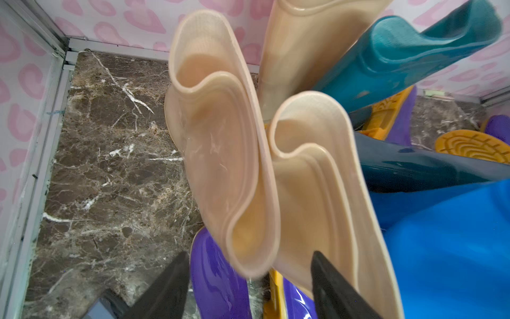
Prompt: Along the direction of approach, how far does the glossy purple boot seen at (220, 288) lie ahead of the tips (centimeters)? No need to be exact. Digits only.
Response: 10

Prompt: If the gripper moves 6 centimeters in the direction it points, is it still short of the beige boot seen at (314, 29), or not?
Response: yes

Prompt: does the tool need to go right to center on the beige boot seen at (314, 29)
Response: yes

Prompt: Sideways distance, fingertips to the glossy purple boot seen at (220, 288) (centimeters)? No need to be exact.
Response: 4 to the left

